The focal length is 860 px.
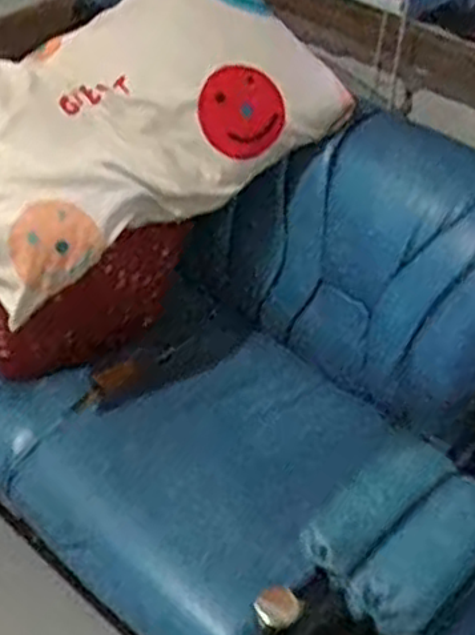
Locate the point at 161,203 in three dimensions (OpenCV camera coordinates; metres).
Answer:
(-0.110, -0.166, 1.275)

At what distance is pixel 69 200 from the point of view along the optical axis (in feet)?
4.038

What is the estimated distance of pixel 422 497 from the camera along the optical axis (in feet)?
3.581

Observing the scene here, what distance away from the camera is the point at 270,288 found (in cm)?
147.6

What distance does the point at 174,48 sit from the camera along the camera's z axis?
1.373 metres

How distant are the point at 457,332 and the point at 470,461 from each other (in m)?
0.230

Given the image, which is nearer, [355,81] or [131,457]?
[131,457]

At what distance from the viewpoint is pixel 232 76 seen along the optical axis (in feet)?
4.218

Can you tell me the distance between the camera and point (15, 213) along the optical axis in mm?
1143

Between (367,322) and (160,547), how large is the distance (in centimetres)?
47.8

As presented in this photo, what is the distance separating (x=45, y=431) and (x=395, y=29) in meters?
0.899

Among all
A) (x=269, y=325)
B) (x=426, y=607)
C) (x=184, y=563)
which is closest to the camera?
(x=426, y=607)

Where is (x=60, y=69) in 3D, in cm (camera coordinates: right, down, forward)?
(-27.1, -37.8, 135.7)

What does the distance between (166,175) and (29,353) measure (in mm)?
416

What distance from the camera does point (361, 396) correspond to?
4.658 ft

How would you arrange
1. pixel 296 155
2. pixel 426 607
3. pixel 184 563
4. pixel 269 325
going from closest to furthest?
pixel 426 607
pixel 184 563
pixel 296 155
pixel 269 325

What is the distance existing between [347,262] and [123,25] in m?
0.506

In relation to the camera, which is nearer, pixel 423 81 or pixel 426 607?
pixel 426 607

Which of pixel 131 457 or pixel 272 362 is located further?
pixel 272 362

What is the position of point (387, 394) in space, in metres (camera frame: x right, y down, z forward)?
(0.247, 0.127, 1.399)

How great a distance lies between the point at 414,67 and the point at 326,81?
221mm

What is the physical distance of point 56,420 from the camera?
144.8 cm

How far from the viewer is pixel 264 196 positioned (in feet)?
4.494
